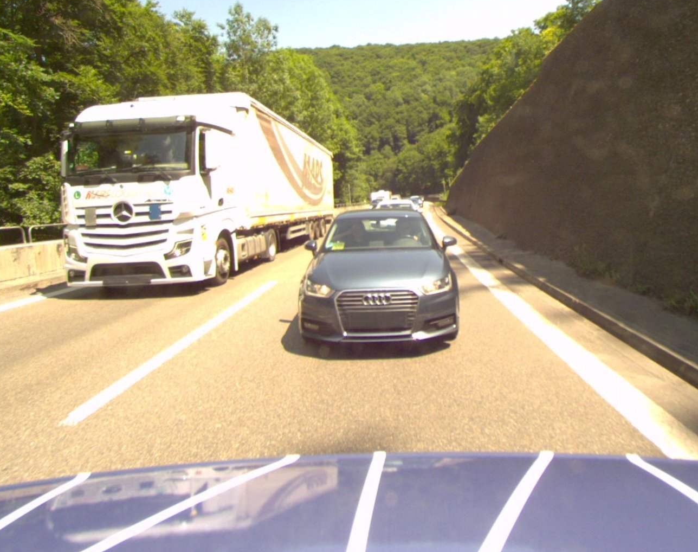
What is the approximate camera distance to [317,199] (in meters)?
19.9

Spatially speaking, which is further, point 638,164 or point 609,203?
point 609,203

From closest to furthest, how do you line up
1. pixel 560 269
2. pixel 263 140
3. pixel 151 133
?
pixel 151 133
pixel 560 269
pixel 263 140

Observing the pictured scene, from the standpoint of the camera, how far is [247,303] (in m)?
8.63

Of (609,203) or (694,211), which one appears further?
(609,203)

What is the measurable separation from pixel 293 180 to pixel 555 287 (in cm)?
967

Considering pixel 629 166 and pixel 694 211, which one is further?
pixel 629 166

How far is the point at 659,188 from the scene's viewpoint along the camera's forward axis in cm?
620

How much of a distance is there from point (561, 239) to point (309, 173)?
10.5 meters

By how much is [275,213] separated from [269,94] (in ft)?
97.9

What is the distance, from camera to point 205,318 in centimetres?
777

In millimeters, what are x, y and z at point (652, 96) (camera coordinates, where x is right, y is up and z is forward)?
(4615, 2714, 6882)

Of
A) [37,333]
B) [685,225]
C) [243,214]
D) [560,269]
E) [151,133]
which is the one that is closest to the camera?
[685,225]

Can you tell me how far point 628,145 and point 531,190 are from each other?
5363mm

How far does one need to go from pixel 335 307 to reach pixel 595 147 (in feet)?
22.2

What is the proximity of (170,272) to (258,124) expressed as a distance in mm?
4920

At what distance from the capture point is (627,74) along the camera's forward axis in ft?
26.1

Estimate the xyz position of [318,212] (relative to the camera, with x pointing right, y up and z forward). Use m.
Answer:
(-1.18, 2.64, 19.79)

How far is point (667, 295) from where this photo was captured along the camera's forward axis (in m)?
5.59

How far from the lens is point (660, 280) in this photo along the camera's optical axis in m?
5.86

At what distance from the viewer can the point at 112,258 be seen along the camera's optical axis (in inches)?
341

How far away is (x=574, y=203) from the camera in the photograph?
932 cm

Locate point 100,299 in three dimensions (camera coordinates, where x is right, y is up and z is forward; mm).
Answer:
(-4648, -361, 9785)
